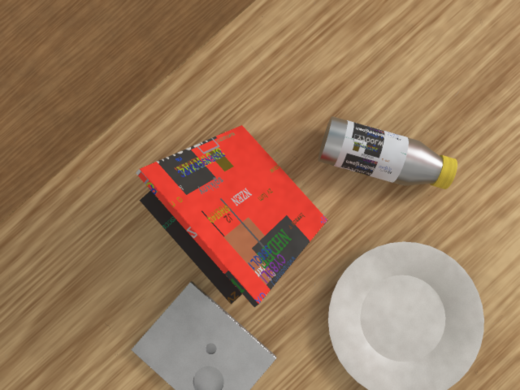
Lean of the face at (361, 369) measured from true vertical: 77 degrees
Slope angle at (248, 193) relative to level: 55 degrees
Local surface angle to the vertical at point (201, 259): 90 degrees
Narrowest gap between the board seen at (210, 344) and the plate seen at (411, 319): 54 mm
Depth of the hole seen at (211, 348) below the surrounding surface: 5 mm
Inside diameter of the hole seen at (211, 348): 10 mm
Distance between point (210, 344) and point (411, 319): 195 mm
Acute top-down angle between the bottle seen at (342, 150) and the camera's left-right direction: 16 degrees
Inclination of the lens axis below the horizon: 86 degrees
